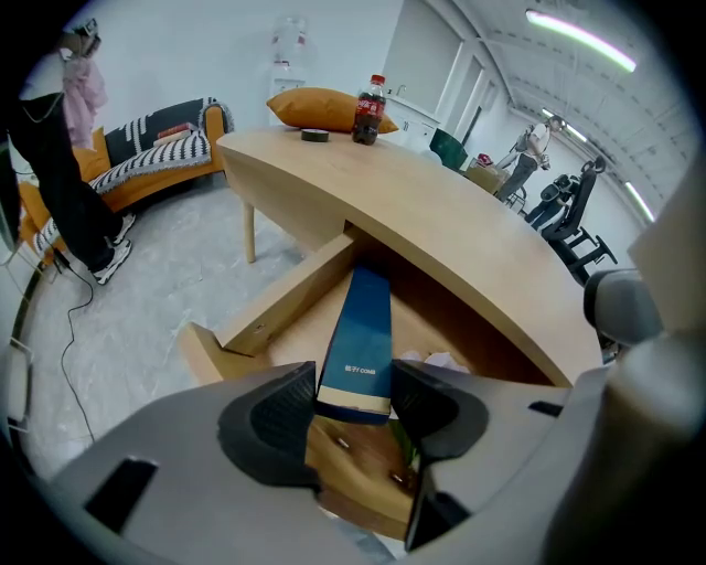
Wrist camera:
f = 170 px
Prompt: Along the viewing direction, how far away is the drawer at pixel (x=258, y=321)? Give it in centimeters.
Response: 11.3 cm

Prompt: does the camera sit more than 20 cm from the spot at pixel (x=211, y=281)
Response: yep

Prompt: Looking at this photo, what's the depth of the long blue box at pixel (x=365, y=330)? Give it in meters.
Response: 0.108 m

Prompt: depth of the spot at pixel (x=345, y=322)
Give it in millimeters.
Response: 110 mm

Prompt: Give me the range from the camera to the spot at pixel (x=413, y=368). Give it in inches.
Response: 3.1 in

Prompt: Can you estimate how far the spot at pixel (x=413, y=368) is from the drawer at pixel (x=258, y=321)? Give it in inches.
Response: 4.2 in

